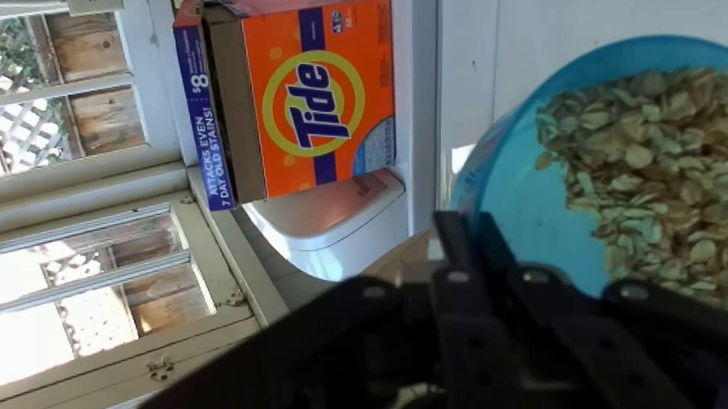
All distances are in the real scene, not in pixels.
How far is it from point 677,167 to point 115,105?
2795 mm

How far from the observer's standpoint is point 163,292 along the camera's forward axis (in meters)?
1.296

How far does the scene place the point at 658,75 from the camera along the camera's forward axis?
0.177m

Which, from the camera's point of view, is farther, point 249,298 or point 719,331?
point 249,298

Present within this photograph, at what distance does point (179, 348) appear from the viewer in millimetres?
1031

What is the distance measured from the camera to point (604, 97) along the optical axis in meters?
0.180

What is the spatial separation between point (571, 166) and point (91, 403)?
3.167 feet

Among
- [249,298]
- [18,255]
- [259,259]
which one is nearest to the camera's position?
[249,298]

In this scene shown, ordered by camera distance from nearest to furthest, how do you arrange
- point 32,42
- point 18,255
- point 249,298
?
point 249,298, point 18,255, point 32,42

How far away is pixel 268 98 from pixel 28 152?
2411 millimetres

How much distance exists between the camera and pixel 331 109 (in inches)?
28.33

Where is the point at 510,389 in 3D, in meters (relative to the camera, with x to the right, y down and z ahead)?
(0.021, 0.027, 0.088)

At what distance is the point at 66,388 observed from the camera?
3.169ft

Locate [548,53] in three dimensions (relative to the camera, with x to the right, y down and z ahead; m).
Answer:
(0.150, -0.123, 0.485)

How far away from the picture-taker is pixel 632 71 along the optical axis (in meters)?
0.178

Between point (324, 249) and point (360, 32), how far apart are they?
289 mm

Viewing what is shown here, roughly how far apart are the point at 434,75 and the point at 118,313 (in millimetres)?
894

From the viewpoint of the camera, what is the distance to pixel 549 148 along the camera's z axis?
0.184 m

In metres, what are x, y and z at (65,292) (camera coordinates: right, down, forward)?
(-0.608, 0.179, 1.207)

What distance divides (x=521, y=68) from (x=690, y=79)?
0.358 metres

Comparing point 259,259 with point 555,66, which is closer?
point 555,66

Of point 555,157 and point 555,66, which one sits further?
point 555,66

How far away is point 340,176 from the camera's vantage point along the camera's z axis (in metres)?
0.768
